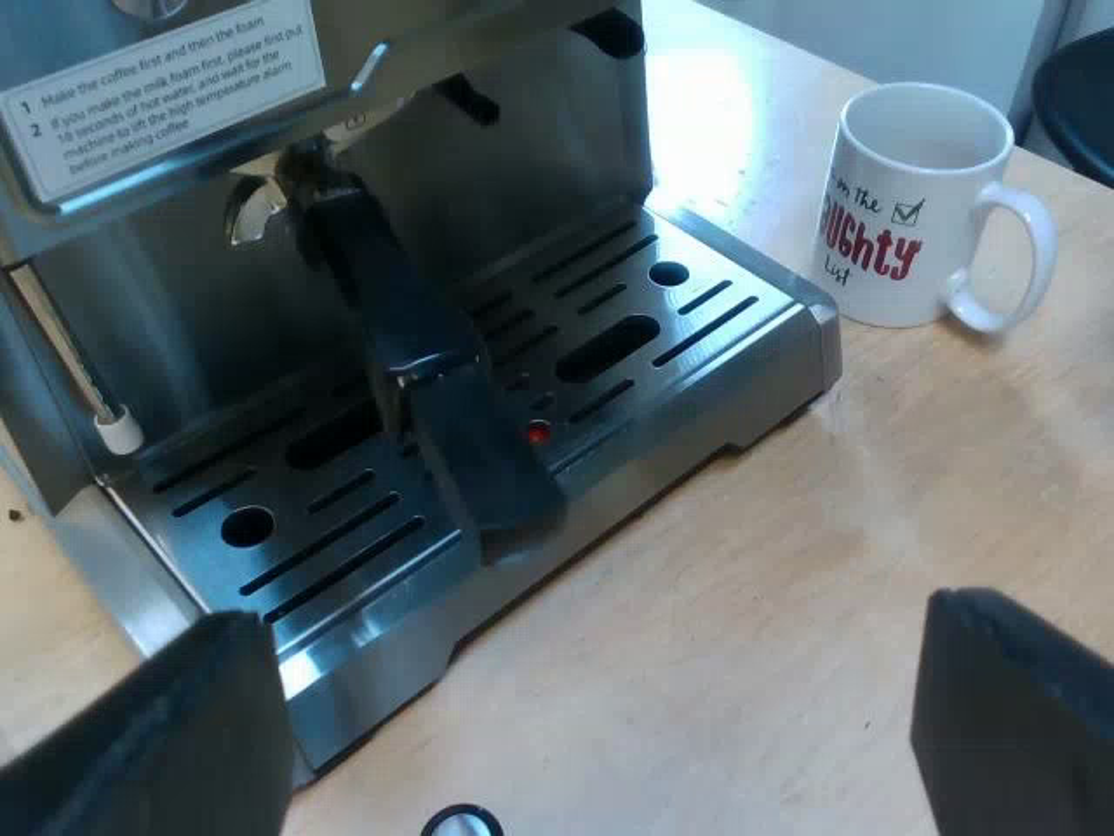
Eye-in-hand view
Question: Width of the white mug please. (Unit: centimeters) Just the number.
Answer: 10.5

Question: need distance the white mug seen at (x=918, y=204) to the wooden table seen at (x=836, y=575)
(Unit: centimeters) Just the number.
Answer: 17.8

